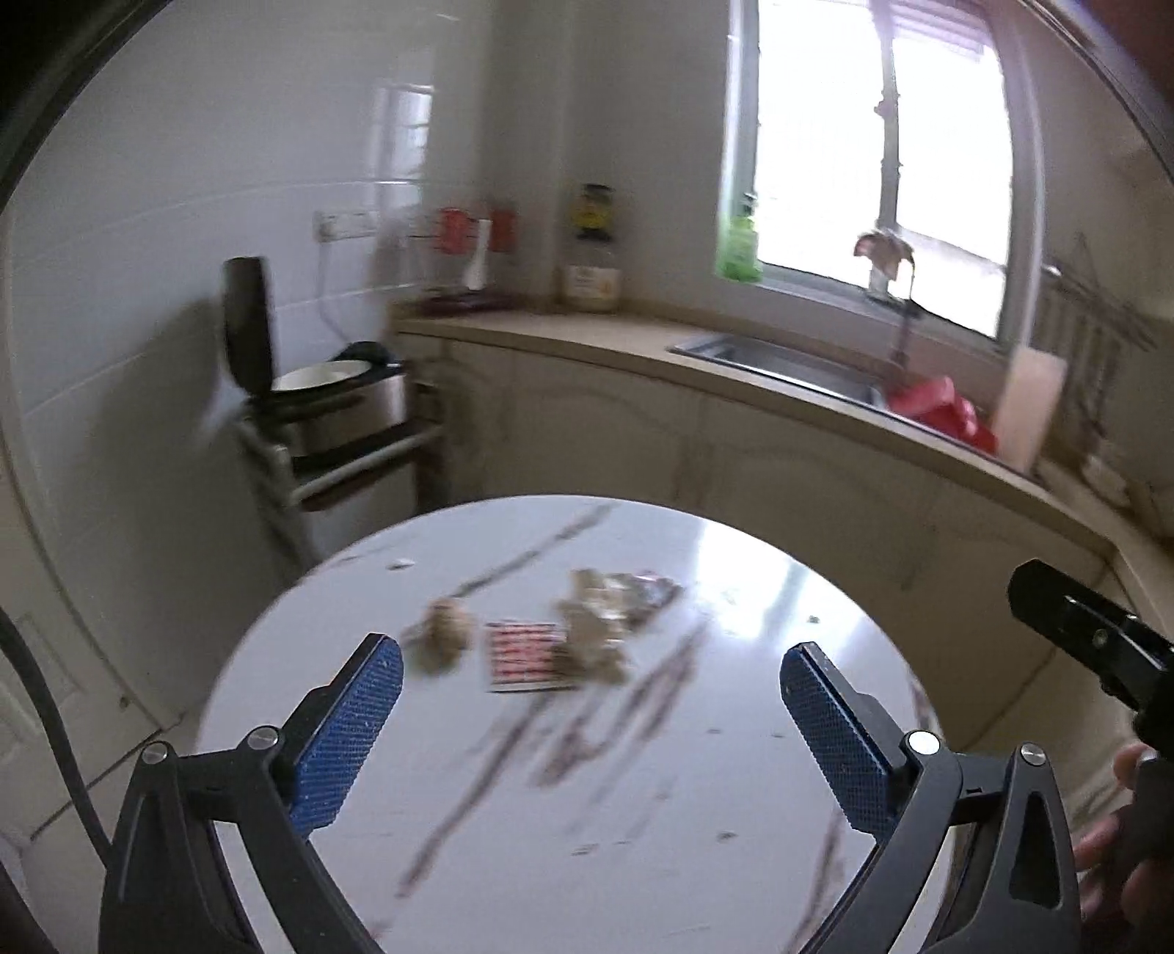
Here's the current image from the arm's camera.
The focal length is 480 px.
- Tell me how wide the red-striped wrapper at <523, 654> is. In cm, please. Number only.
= 5.1
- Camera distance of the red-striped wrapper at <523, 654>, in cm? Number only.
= 34.5
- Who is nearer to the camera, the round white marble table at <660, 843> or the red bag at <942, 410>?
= round white marble table
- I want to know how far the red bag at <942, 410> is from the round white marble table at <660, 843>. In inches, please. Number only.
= 36.8
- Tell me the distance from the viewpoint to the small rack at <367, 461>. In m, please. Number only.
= 0.932
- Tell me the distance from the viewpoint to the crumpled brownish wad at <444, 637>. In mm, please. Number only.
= 344
